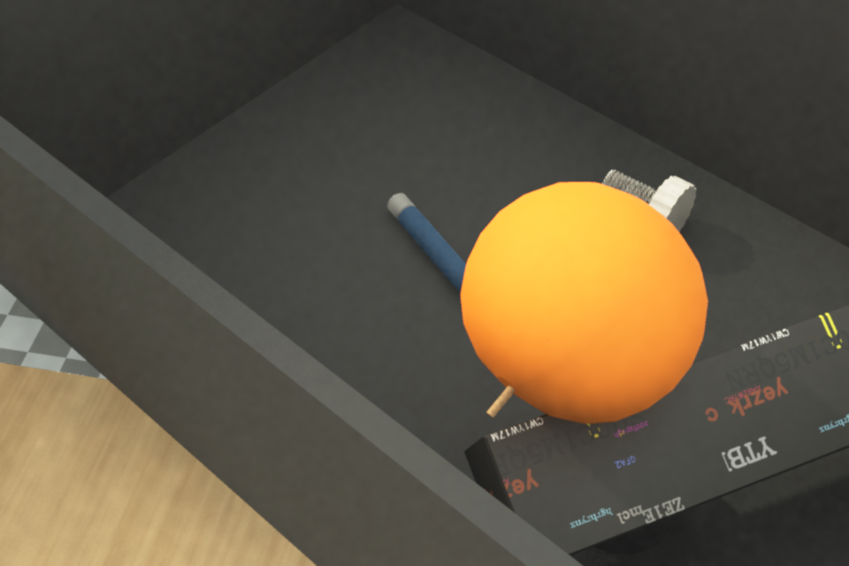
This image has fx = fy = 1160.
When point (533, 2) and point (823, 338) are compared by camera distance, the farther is point (533, 2).
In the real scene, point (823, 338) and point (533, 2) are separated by nine inches, point to point.
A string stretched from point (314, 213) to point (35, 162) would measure six inches.
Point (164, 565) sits sixteen inches from the camera.
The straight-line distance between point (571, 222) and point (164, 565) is eight inches.
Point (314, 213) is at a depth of twenty inches.
